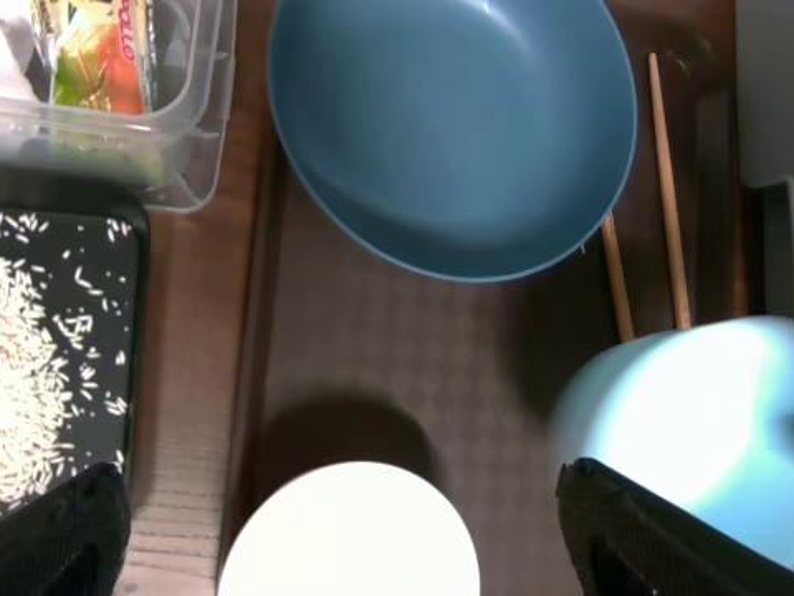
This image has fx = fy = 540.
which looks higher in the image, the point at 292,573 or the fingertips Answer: the fingertips
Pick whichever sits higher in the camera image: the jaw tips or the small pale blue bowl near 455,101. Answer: the small pale blue bowl near 455,101
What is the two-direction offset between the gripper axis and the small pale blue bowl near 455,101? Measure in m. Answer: right: 0.069, up: 0.037
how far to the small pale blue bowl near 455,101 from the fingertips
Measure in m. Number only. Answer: 0.279
